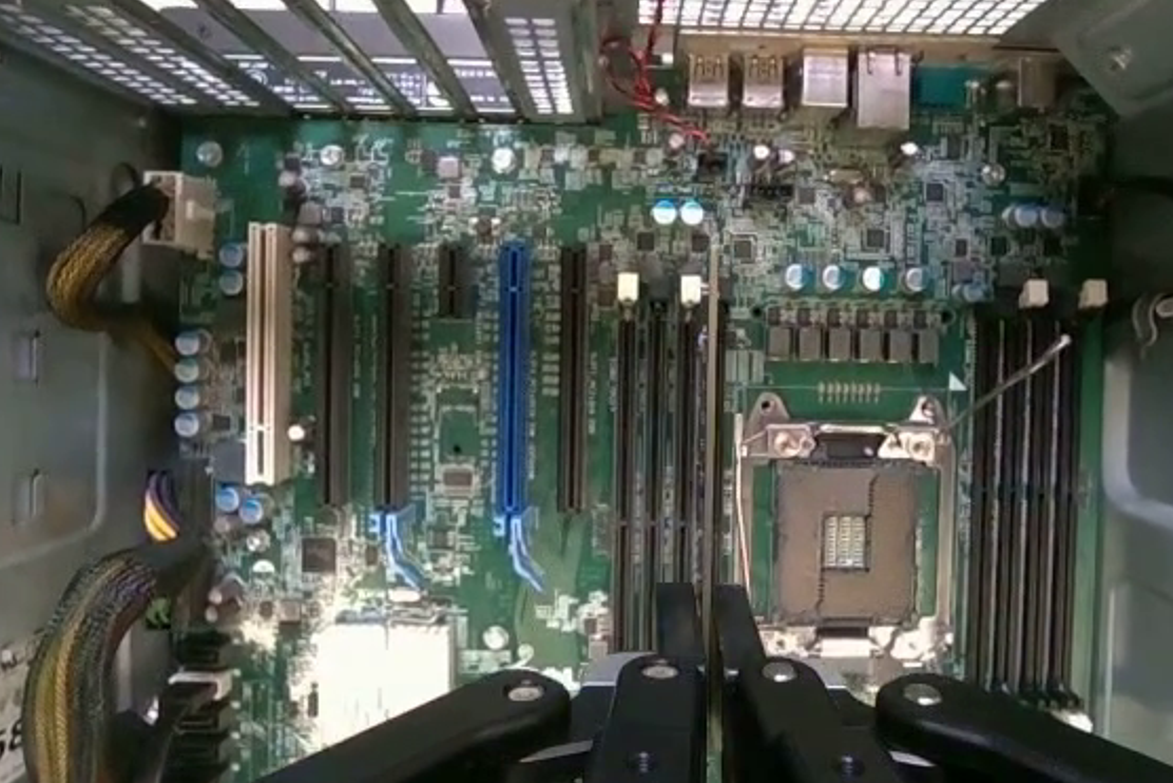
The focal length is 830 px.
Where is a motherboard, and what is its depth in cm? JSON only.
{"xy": [515, 376], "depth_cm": 27.9}
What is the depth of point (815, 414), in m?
0.289
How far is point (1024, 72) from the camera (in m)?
0.265
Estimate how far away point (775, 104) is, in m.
0.271
